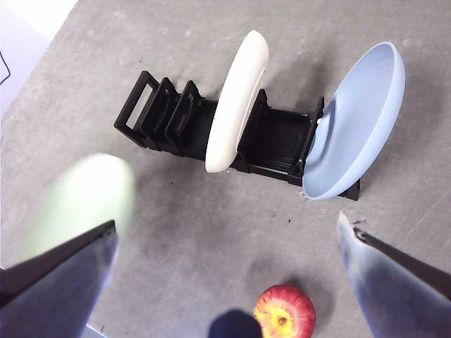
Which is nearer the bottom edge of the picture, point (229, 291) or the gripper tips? Point (229, 291) is closer to the bottom edge than the gripper tips.
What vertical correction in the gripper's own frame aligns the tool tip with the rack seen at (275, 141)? The gripper's vertical error to the rack seen at (275, 141), expressed in its own frame, is 2.8 inches down.
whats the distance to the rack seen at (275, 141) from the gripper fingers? The fingertips are 15.3 inches from the rack seen at (275, 141).
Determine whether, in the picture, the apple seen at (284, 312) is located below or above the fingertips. In the picture, the apple seen at (284, 312) is below the fingertips.
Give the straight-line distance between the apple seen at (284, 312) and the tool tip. Around 2.6 inches, I'd say.
